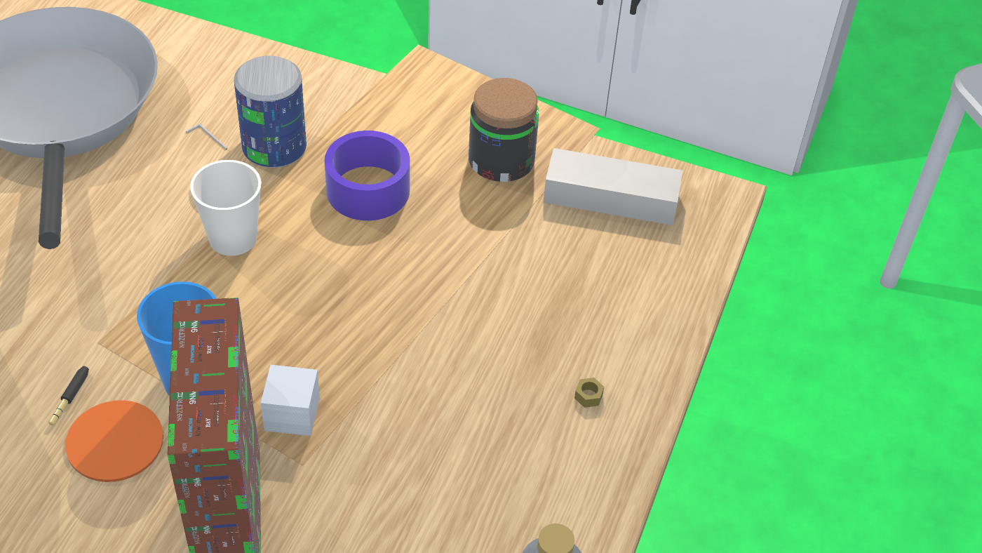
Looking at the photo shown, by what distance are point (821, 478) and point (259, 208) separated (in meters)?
1.044

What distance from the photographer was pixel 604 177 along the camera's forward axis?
159.4cm

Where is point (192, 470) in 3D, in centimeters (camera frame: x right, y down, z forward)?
(-23.3, 15.2, 111.8)

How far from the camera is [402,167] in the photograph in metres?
1.575

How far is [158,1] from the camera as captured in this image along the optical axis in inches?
112.86

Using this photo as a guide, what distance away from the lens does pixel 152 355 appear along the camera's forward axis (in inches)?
53.64

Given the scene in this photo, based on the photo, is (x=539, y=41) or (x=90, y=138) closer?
(x=90, y=138)

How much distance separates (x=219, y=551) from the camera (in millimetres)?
1215

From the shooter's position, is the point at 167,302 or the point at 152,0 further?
the point at 152,0

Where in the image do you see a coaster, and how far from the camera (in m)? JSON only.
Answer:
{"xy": [114, 441], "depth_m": 1.377}

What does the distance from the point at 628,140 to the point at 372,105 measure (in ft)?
3.399

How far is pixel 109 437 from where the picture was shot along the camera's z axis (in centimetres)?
138.0

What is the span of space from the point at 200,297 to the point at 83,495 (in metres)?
0.215

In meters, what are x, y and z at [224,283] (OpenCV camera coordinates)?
(-0.283, 0.007, 1.518)

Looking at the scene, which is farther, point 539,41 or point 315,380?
point 539,41

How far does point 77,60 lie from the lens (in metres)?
1.733

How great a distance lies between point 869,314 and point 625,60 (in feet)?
2.054

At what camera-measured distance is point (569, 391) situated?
1445mm
